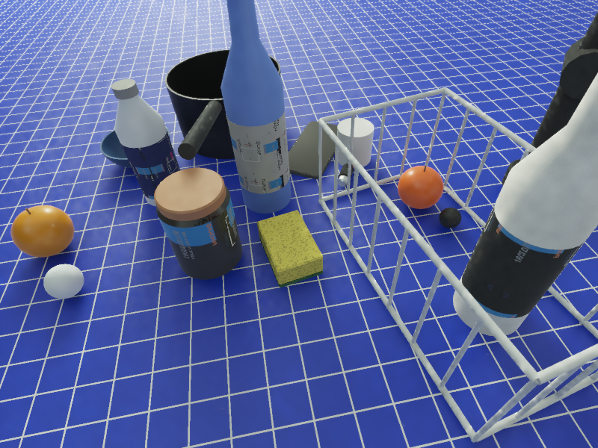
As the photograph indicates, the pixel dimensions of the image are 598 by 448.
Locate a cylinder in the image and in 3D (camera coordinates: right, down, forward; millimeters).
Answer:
(359, 140), at (96, -133, 594)

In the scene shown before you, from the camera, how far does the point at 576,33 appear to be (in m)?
0.990

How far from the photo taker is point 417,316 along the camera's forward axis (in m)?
0.438

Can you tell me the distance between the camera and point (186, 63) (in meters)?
0.699

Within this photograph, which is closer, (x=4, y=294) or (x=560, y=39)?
(x=4, y=294)

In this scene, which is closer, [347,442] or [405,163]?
[347,442]

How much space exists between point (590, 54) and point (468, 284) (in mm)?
289

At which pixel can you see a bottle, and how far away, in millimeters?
[143,138], 502 millimeters

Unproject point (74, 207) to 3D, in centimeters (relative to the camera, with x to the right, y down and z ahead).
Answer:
(-35.7, -2.6, 59.6)

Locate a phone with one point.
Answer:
[309, 151]

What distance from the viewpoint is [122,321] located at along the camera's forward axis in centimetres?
45.0

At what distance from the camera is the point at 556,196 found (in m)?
0.283

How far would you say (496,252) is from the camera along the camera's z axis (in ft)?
1.135

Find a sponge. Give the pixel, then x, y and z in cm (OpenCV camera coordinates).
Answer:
(290, 249), at (-1.1, 3.1, 47.2)

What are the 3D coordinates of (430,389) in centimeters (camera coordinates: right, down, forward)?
(13.3, 16.8, 38.1)

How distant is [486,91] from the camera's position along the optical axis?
0.799 metres

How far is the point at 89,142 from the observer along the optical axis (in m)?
0.725

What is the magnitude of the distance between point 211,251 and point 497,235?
30.3 centimetres

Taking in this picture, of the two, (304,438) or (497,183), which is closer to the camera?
(304,438)

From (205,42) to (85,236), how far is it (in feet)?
2.403

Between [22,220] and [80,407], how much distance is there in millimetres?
255
